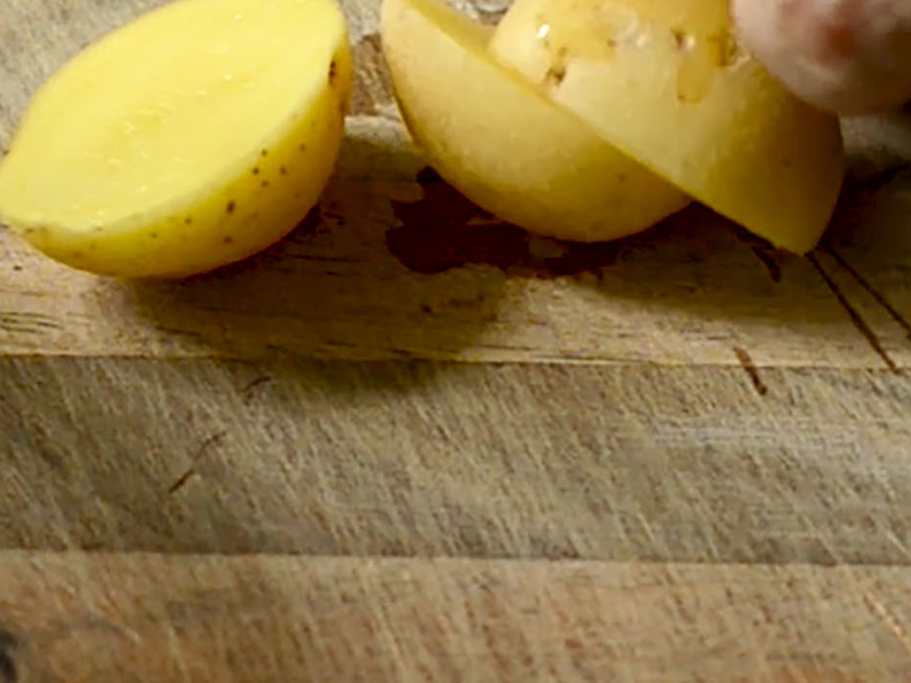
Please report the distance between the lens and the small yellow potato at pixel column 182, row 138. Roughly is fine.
35 centimetres.
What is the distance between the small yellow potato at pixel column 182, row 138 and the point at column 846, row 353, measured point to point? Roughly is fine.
8 centimetres.
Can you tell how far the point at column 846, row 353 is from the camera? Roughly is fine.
34 centimetres.
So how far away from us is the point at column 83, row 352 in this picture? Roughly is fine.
35 centimetres.
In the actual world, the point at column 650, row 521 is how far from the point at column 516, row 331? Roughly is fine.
3 centimetres.
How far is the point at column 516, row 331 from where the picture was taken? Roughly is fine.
35 centimetres.
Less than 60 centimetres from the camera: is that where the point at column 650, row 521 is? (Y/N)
Y.
